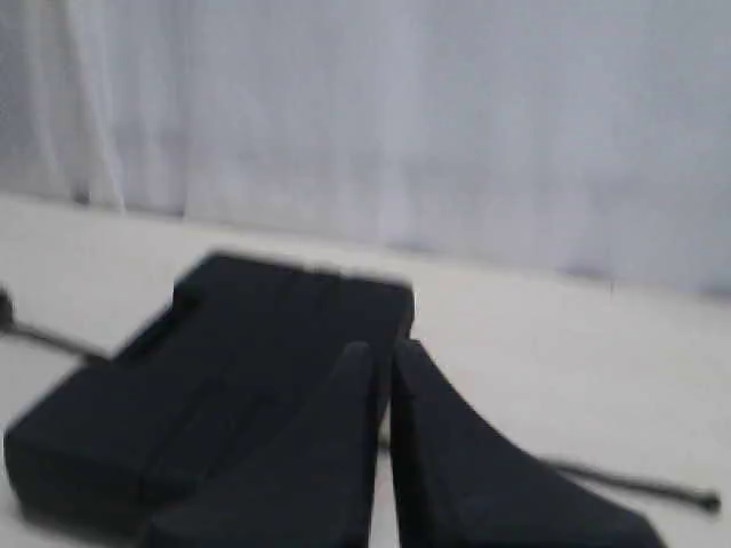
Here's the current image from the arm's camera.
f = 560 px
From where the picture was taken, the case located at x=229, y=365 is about 39.4 centimeters away.
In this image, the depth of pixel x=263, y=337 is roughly 42.7 centimeters.
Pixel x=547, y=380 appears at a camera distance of 49.3 centimeters.
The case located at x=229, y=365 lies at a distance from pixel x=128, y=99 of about 49.4 centimeters.
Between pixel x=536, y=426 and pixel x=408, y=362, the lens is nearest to pixel x=408, y=362.
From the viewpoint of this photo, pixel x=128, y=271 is 62.8 centimeters away.
